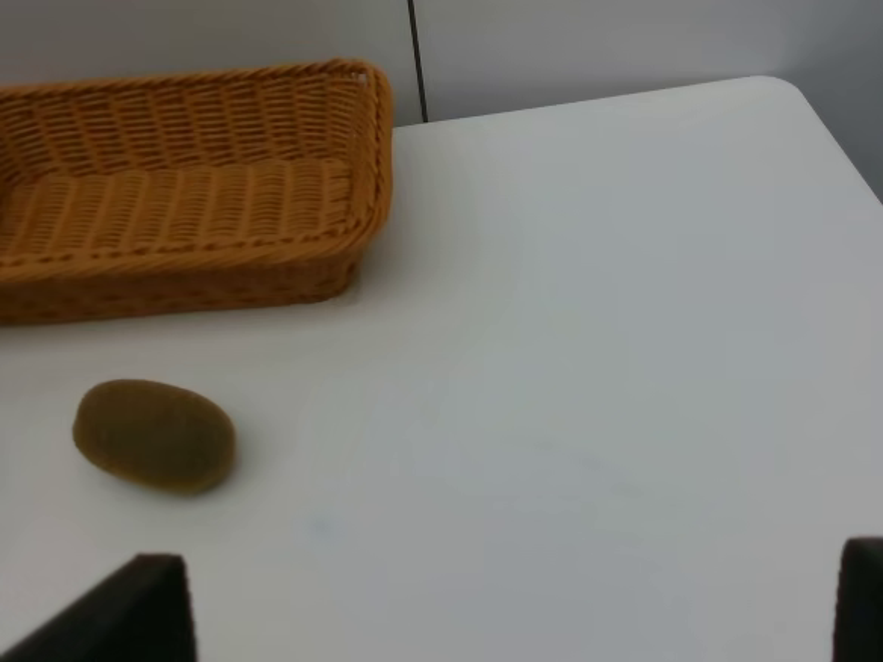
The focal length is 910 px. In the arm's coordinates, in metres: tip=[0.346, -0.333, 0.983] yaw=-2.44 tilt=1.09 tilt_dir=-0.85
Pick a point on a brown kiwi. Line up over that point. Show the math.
Brown kiwi: at (153, 433)
Spot straight below the gripper: below the image
Offset right in the image ≈ -0.169 m
Offset up in the image ≈ 0.199 m
Image right, in the arm's axes = (cos(yaw), sin(yaw)) = (cos(-2.44), sin(-2.44)) = (-0.764, -0.645)
Image up, in the arm's axes = (-sin(yaw), cos(yaw)) = (0.645, -0.764)
Move = offset right × image right + offset up × image up = -0.169 × (-0.764, -0.645) + 0.199 × (0.645, -0.764) = (0.257, -0.043) m
Target = tip + move = (0.346, -0.333) + (0.257, -0.043) = (0.603, -0.376) m
Distance to move = √(0.257² + (-0.043)²) = 0.261 m
Lined up before the move (within 0.02 m)? 0.261 ≥ 0.02, so no
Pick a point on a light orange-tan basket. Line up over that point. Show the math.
Light orange-tan basket: at (182, 274)
Spot straight below the gripper: below the image
Offset right in the image ≈ -0.178 m
Offset up in the image ≈ 0.308 m
Image right, in the arm's axes = (cos(yaw), sin(yaw)) = (cos(-2.44), sin(-2.44)) = (-0.764, -0.645)
Image up, in the arm's axes = (-sin(yaw), cos(yaw)) = (0.645, -0.764)
Move = offset right × image right + offset up × image up = -0.178 × (-0.764, -0.645) + 0.308 × (0.645, -0.764) = (0.335, -0.121) m
Target = tip + move = (0.346, -0.333) + (0.335, -0.121) = (0.681, -0.454) m
Distance to move = √(0.335² + (-0.121)²) = 0.356 m
Lined up before the move (within 0.02 m)? 0.356 ≥ 0.02, so no
